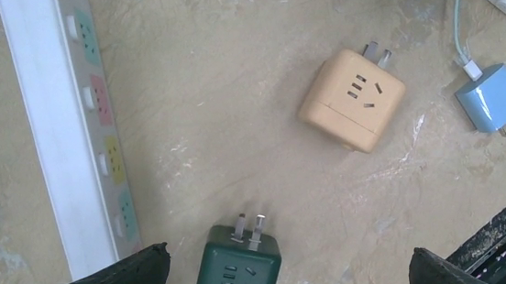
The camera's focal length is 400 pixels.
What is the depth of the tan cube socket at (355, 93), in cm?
27.6
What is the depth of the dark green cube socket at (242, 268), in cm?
28.7
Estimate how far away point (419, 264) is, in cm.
13.5
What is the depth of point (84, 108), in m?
0.235
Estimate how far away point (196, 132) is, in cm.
31.6
